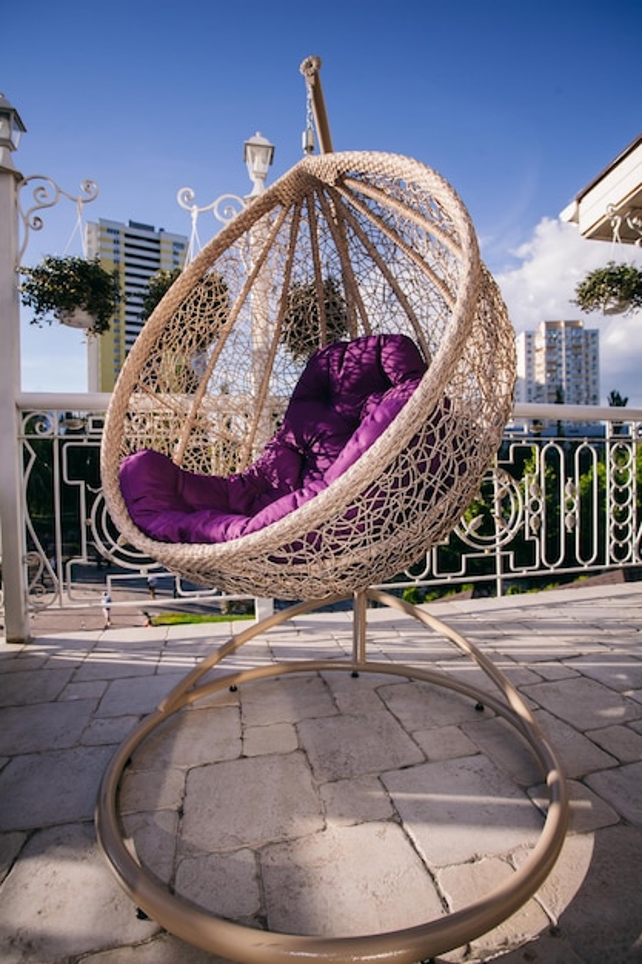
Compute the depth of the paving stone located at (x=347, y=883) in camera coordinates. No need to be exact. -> ~114 cm
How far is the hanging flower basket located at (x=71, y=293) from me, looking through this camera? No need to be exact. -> ~255 cm
